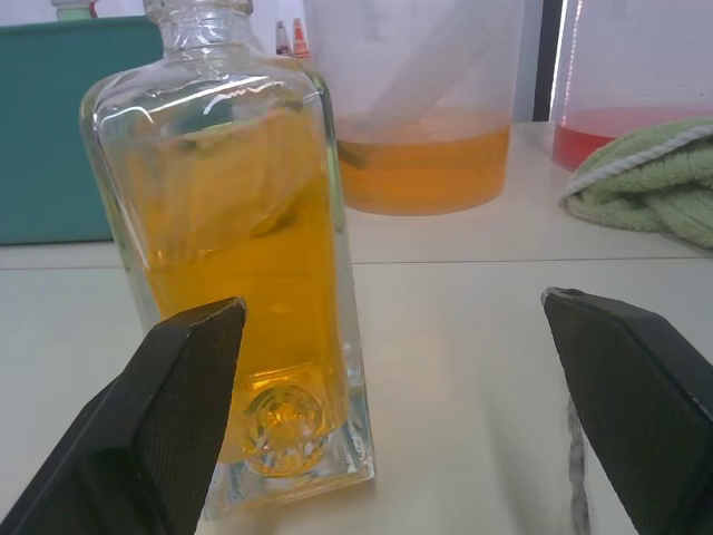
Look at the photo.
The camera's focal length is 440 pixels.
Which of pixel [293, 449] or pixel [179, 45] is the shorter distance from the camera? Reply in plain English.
Of pixel [293, 449] and pixel [179, 45], nearest the camera position is pixel [179, 45].
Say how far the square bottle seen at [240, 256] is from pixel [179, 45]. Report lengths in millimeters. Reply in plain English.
A string stretched from the square bottle seen at [240, 256] to pixel [179, 45] would measure 55 millimetres.
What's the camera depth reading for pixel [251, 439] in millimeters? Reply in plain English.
The camera is separated from pixel [251, 439] by 127 millimetres.
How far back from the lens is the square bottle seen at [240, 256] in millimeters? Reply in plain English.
From the viewpoint of this photo, the square bottle seen at [240, 256] is 112 millimetres away.
